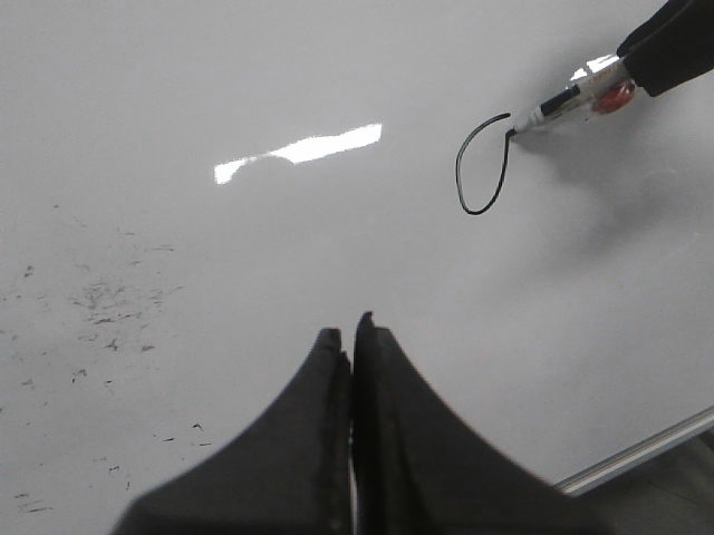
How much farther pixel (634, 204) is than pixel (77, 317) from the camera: 0.109 metres.
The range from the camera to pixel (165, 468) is 0.355 metres.
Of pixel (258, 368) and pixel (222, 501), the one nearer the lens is pixel (222, 501).
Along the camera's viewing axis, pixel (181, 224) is 0.348 metres out.
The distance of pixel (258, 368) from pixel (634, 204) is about 0.319 metres.
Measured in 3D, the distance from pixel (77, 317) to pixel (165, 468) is 0.113 metres.
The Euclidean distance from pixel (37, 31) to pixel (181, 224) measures 0.135 metres.
